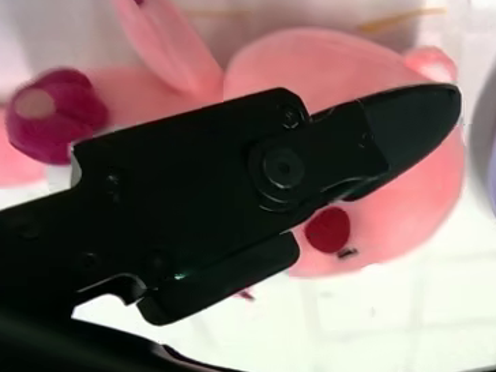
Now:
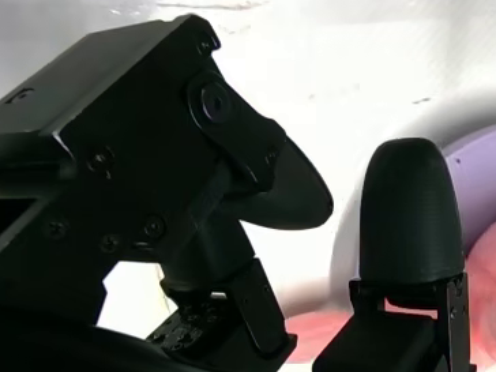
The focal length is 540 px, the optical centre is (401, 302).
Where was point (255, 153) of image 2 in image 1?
on the gripper
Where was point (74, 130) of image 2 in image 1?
on the gripper
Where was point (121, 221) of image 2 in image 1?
on the gripper
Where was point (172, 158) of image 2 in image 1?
on the gripper
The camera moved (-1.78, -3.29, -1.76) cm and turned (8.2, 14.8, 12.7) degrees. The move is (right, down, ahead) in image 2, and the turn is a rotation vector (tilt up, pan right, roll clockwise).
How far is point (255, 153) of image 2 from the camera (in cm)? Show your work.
Same point in image 1: it moves with the camera, so can't triangulate
Estimated depth ≈ 9.4 cm
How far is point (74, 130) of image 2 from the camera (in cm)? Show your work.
Same point in image 1: it moves with the camera, so can't triangulate
Estimated depth ≈ 6.7 cm
